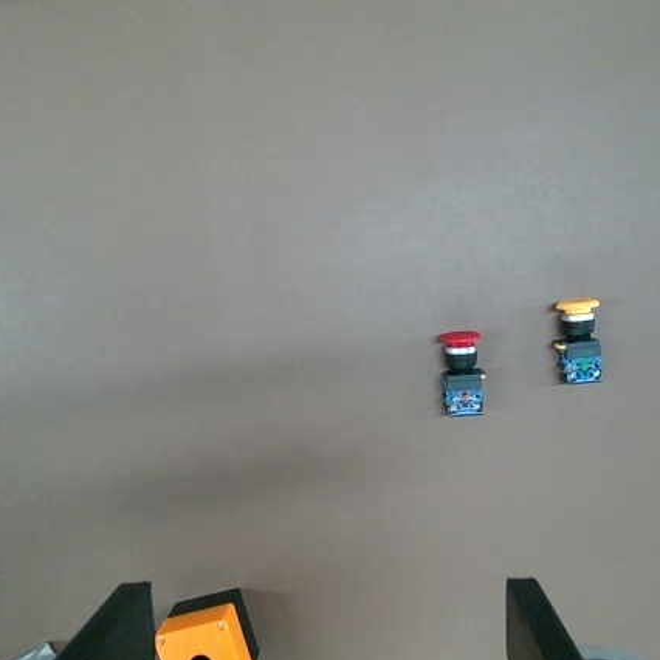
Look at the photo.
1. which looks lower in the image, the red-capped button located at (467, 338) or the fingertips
the fingertips
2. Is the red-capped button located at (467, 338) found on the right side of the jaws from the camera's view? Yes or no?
yes
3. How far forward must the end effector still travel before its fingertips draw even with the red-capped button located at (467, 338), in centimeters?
39.2
